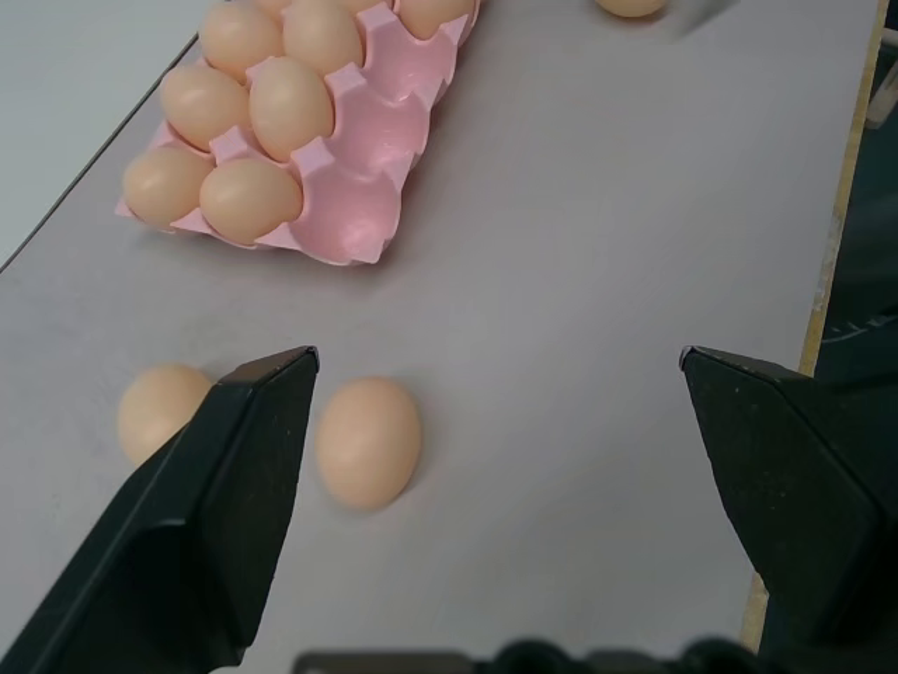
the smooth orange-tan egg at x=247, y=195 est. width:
4.0 centimeters
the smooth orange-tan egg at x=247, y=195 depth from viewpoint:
23.5 centimeters
